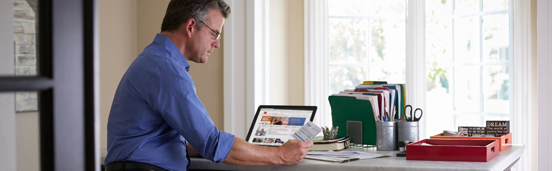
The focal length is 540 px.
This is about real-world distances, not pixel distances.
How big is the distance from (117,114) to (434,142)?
127 centimetres

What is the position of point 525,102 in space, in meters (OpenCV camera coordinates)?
(1.90, 0.13, 4.06)

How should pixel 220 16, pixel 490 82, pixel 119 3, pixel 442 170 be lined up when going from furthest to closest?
1. pixel 490 82
2. pixel 119 3
3. pixel 220 16
4. pixel 442 170

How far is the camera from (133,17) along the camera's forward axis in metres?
3.80

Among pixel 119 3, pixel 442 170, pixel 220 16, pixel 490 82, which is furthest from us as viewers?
pixel 490 82

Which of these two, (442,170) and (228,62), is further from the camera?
(228,62)

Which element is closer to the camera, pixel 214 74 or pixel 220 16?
pixel 220 16

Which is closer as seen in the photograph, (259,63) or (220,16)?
(220,16)

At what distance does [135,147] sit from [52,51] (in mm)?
1110

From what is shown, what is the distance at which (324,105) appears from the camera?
4.73m

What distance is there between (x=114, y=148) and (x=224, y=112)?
1.81 metres

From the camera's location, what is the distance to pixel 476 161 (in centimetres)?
193

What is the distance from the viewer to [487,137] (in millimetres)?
2232

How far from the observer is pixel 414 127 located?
2.36 m

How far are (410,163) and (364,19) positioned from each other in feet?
9.66

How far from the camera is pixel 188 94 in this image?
1801mm

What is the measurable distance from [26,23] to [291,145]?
1342 millimetres

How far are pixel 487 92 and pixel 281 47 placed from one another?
1.72 metres

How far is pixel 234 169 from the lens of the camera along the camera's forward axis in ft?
6.93

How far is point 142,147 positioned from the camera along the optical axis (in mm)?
1868

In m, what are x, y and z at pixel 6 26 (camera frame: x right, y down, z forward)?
(-0.37, -0.08, 0.73)

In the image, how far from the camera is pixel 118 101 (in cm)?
191

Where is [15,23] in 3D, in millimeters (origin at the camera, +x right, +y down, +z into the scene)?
(-359, -86, 737)
